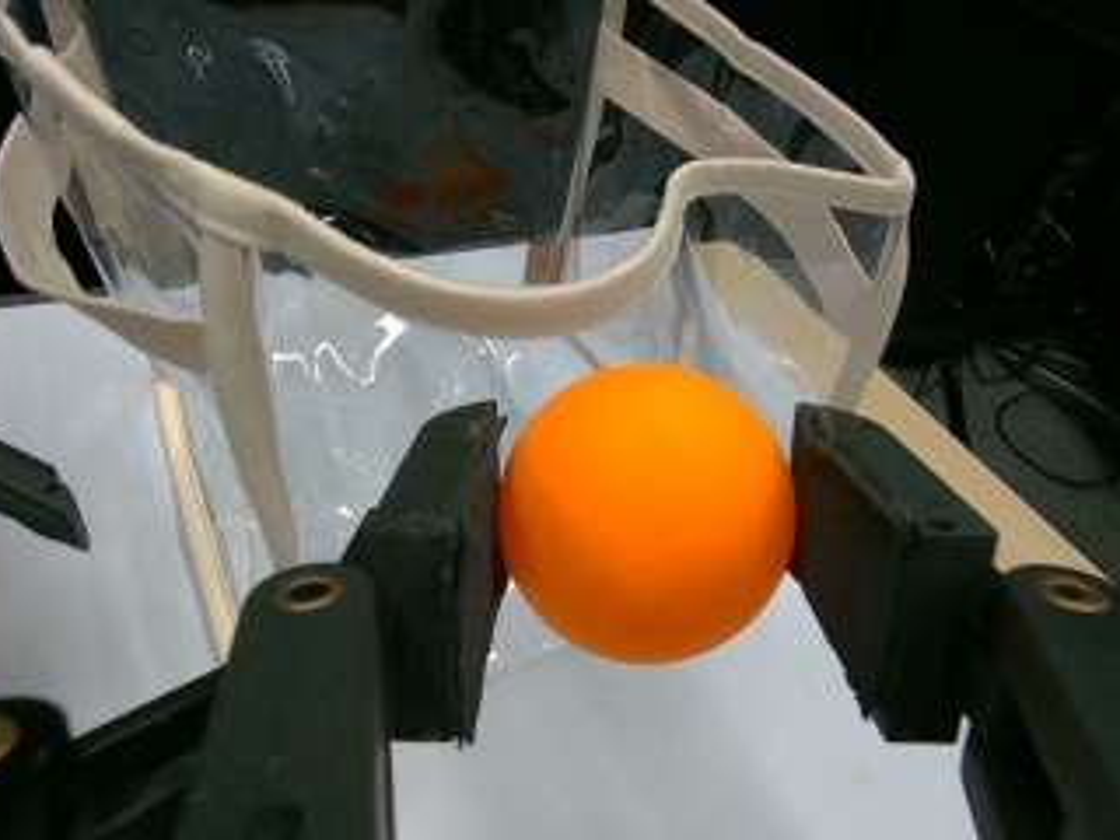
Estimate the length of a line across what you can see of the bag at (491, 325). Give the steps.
Real span ≈ 22.1 cm
Edges: (103, 325), (890, 325)
Span in pixels = 890 − 103 = 787 px
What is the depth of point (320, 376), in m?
0.39
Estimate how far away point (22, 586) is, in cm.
29.0
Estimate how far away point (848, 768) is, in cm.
30.2
